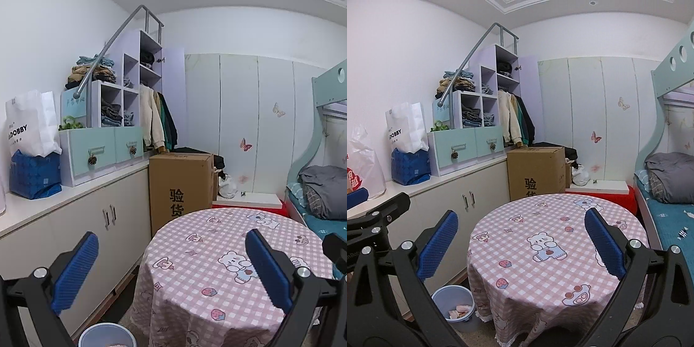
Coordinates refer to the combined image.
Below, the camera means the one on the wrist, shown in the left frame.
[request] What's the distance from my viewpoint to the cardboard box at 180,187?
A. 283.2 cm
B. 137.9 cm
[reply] B
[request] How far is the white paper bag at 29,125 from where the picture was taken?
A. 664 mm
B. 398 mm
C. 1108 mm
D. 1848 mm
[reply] A
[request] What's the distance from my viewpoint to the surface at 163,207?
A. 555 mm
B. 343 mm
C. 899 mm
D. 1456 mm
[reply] D
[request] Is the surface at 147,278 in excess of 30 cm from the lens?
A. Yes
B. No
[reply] A
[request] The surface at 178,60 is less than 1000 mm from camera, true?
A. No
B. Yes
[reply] A
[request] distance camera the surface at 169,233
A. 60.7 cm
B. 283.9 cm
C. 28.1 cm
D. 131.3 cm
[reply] A
